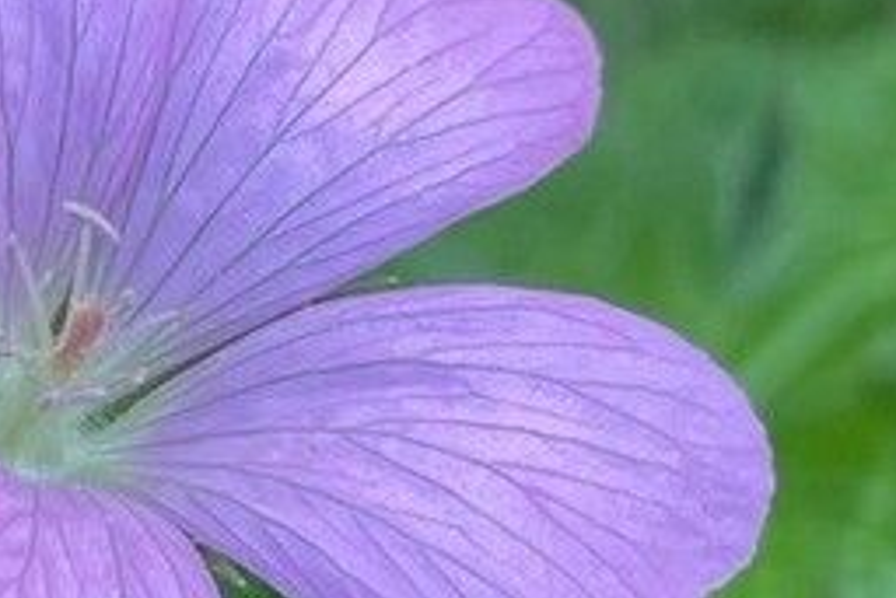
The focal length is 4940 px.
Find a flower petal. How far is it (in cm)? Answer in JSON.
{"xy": [484, 491], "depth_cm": 12.7}
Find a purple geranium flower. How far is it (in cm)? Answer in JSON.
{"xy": [89, 326], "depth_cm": 13.6}
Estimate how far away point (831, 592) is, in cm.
16.2
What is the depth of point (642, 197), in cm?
17.0
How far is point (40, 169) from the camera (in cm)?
13.6
